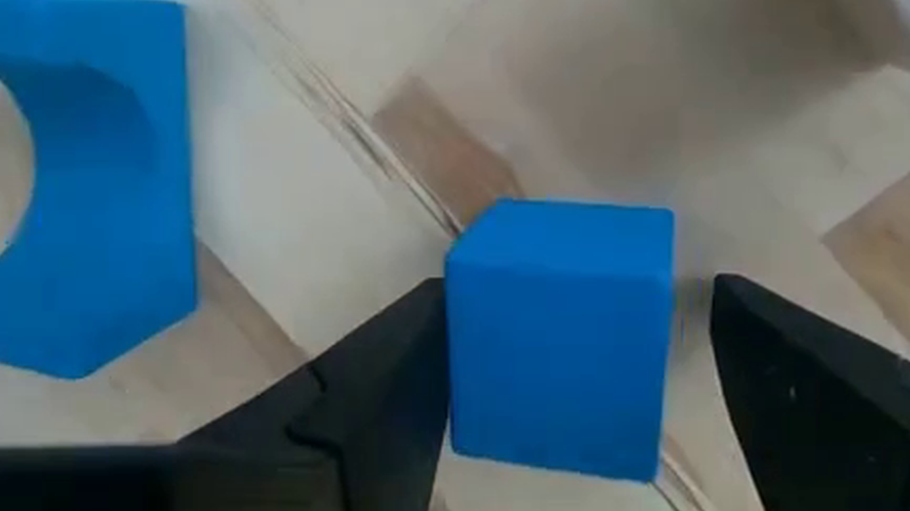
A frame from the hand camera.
Prompt: Any idea how wide the small blue block at (557, 266) is? Measure in inches. Round it. Don't use digits.
Response: one inch

Prompt: Please tell me whether the blue arch block at (85, 287) or the small blue block at (557, 266) is farther from the camera.
Response: the blue arch block

